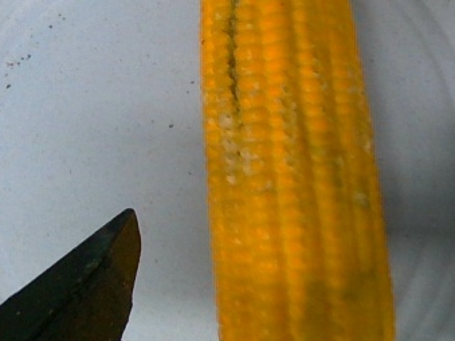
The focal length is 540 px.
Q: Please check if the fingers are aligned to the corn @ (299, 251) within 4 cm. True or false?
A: True.
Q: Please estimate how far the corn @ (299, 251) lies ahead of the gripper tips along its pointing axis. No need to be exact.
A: 2 cm.
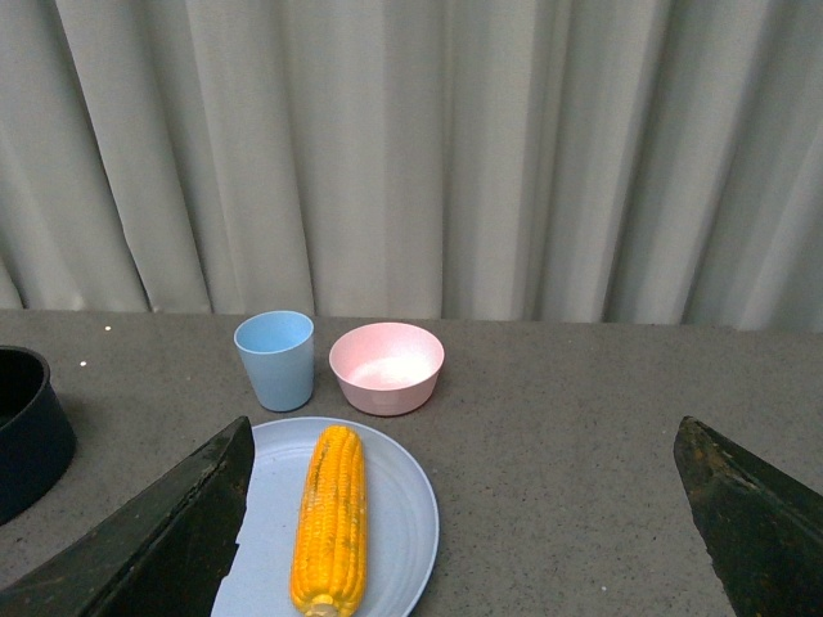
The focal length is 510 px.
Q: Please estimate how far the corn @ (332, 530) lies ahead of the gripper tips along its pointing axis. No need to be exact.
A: 15 cm.
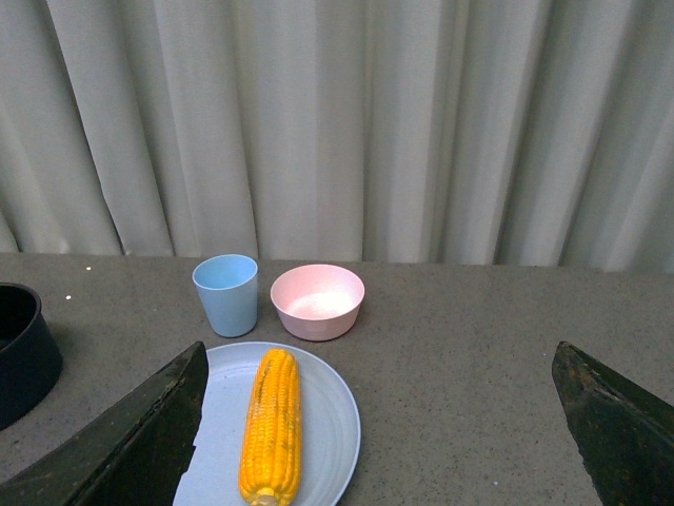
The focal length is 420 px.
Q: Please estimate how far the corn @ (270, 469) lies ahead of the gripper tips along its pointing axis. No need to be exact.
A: 12 cm.
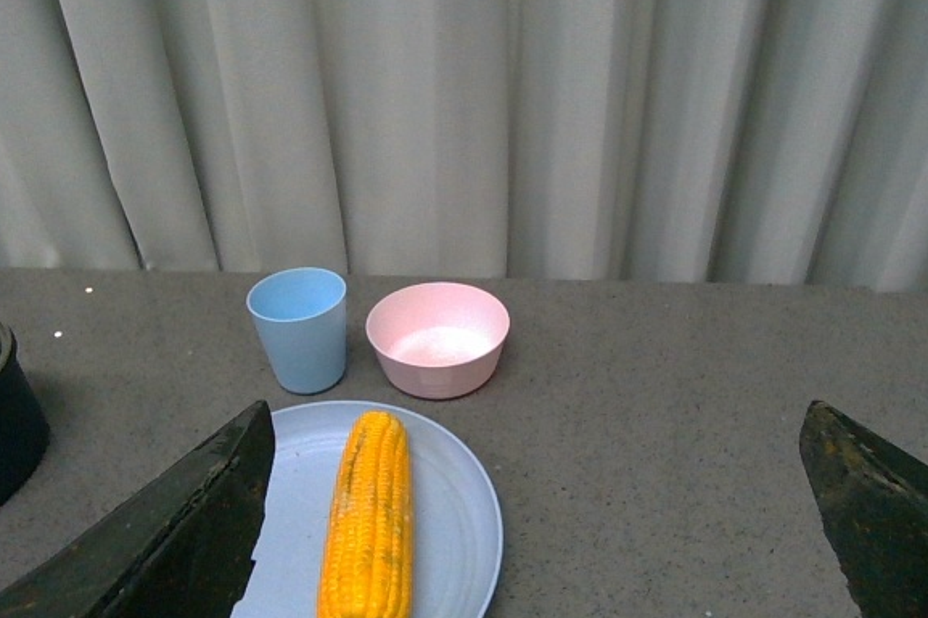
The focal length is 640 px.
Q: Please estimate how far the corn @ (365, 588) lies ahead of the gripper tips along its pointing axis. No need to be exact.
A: 13 cm.
